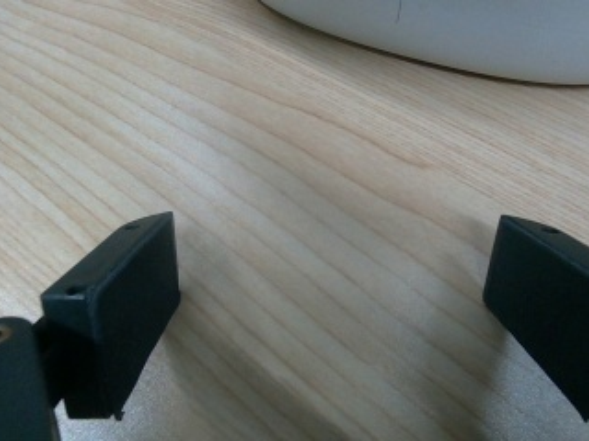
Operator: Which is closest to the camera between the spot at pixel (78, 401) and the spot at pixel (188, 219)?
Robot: The spot at pixel (78, 401).
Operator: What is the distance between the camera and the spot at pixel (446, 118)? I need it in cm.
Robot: ~13.0 cm.
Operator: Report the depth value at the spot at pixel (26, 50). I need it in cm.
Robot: ~14.6 cm.
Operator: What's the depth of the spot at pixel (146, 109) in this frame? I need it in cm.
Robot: ~13.3 cm.
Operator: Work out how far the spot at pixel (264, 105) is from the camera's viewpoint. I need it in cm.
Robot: ~13.3 cm.
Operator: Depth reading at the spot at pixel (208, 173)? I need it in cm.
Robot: ~12.1 cm.
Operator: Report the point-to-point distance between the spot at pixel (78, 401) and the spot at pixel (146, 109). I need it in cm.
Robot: ~9.6 cm.
